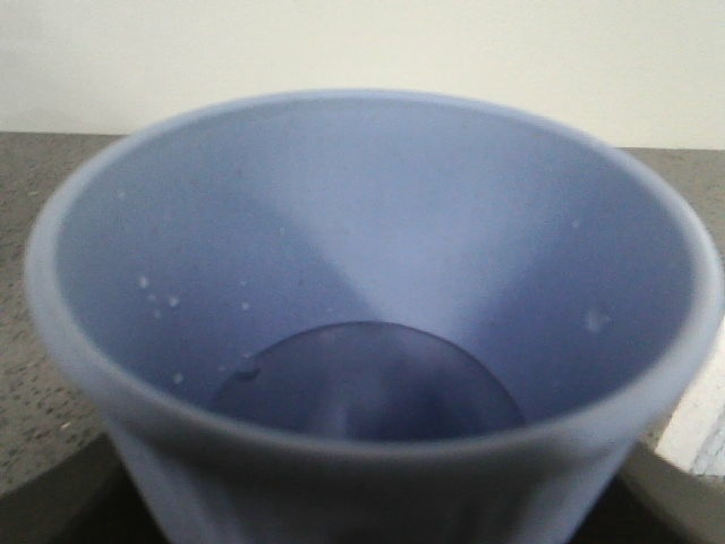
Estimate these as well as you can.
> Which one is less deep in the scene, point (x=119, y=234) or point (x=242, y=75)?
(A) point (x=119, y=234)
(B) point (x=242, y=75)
A
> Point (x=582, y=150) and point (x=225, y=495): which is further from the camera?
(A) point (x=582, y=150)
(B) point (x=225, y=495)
A
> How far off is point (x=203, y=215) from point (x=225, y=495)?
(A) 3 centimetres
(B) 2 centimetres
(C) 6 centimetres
C
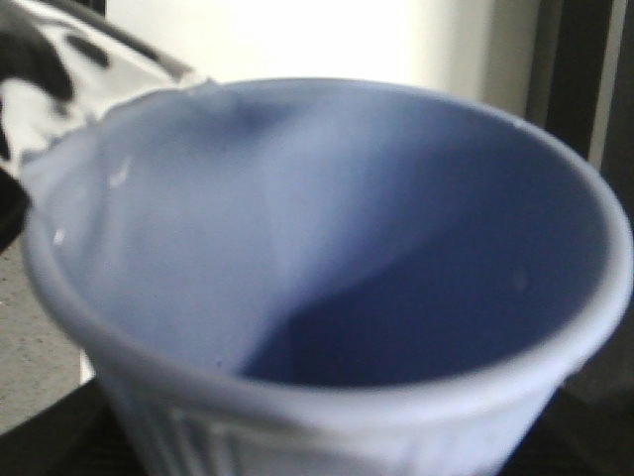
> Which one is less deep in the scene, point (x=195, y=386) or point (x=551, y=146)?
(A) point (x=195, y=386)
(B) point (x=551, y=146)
A
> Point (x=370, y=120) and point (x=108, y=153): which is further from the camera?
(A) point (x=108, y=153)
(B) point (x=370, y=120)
B
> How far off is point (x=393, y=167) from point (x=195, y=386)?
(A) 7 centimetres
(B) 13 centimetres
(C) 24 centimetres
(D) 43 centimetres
A
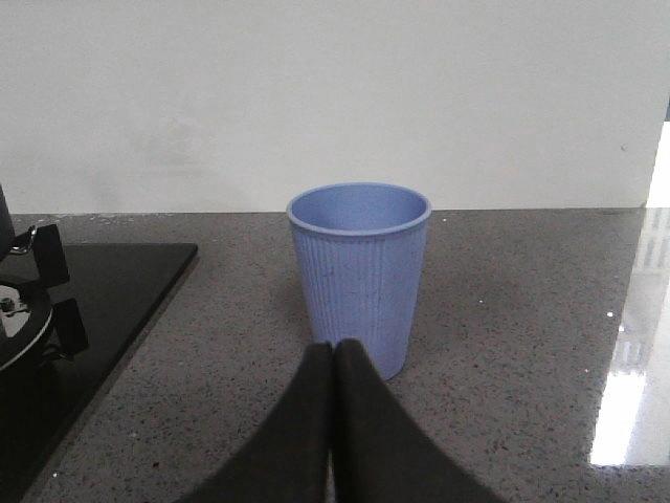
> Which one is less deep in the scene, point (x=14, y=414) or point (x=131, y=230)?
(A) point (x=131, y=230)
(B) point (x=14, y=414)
B
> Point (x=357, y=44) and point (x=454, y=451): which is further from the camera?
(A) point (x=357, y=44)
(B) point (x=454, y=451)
A
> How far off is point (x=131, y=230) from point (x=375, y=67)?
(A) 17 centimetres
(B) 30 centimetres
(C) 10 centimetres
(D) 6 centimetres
B
